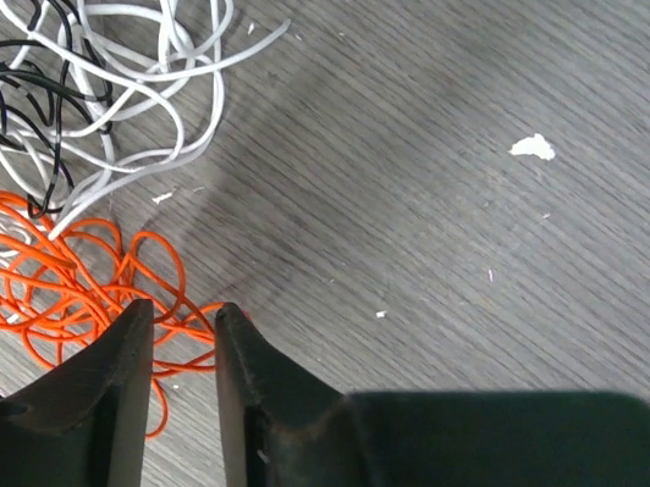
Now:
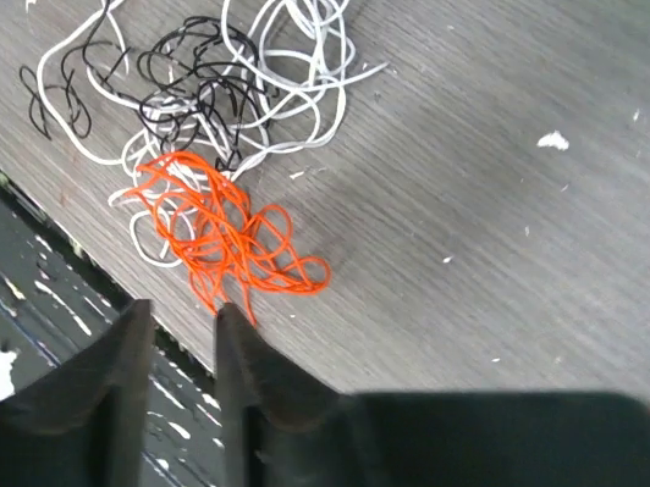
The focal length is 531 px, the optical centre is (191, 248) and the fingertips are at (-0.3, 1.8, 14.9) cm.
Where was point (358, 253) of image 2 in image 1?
[258, 306]
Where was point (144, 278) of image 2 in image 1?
out of view
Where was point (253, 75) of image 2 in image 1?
[65, 61]
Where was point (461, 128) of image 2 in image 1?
[398, 128]
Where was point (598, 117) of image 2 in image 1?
[599, 112]
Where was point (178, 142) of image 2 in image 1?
out of view
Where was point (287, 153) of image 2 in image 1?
[143, 171]
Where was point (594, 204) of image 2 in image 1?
[585, 238]
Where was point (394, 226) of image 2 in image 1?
[306, 269]
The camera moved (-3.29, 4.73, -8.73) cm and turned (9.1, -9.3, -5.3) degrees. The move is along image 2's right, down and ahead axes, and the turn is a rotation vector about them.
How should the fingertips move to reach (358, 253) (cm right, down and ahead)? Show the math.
In image 1: (258, 306)
Lens distortion: small
Corrected for the turn = (258, 306) rotated by (-9.1, 9.3, 5.3) degrees = (342, 408)
Parallax in y = 408 - 253 = 155 px
Pixels from centre = 408 - 248 = 160 px
Depth = (focal length * move down - pixels from centre * move ahead) / parallax = (531 * 4.73 - 160 * (-8.73)) / 155 = (2511.63 - (-1396.8)) / 155 = 3908.43 / 155 = 25.2 cm
Right of the camera = (x - centre x) * depth / focal length = (358 - 191) * 25.2 / 531 = 7.9 cm
Down from the camera = (y - centre y) * depth / focal length = (253 - 248) * 25.2 / 531 = 0.2 cm
Offset = (right, down, depth) - fingertips = (7.9, 0.2, 25.2) - (-0.3, 1.8, 14.9) = (8.2, -1.6, 10.3) cm
Would the fingertips close on that exact spot? no
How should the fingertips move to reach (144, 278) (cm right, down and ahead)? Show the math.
In image 1: out of view, so can't triangulate
Depth by eye: about 30.5 cm
Right of the camera = (x - centre x) * depth / focal length = (144 - 191) * 30.5 / 531 = -2.7 cm
Down from the camera = (y - centre y) * depth / focal length = (278 - 248) * 30.5 / 531 = 1.7 cm
Offset = (right, down, depth) - fingertips = (-2.7, 1.7, 30.5) - (-0.3, 1.8, 14.9) = (-2.4, -0.1, 15.6) cm
Would the fingertips close on that exact spot? no
